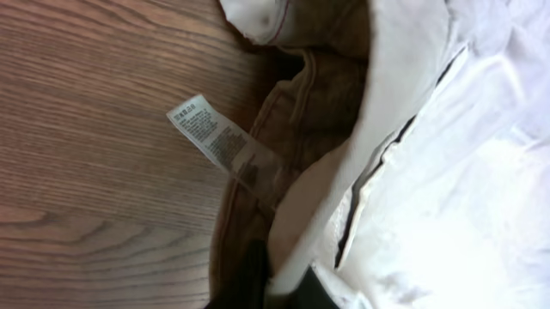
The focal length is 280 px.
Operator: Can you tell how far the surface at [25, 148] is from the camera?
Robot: 7.6 in
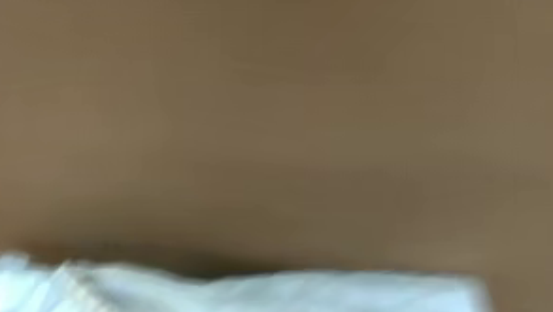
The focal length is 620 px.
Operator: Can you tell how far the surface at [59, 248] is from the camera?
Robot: 14.8 in
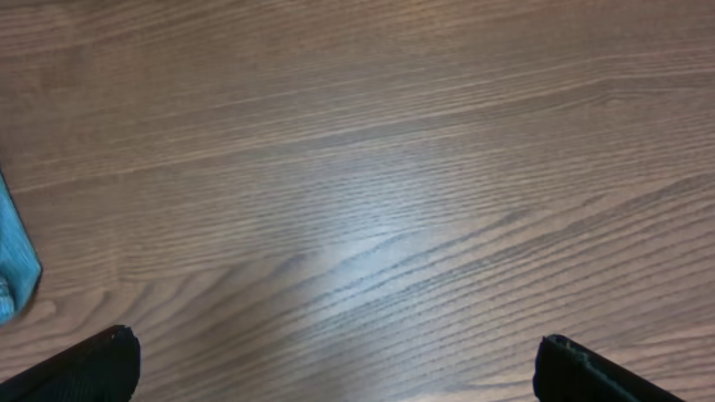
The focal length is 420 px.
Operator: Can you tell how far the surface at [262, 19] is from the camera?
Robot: 14.5 in
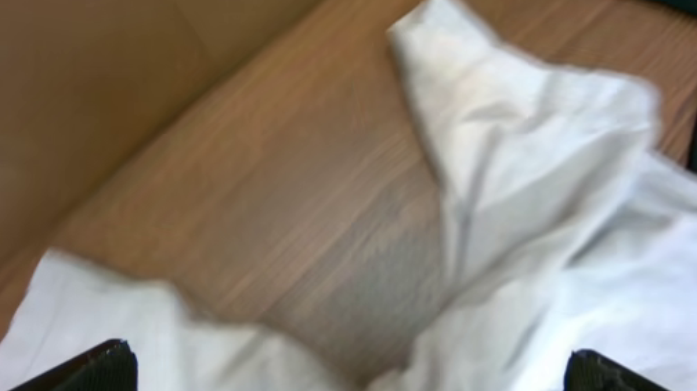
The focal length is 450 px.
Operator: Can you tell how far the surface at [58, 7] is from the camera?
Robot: 9.0 in
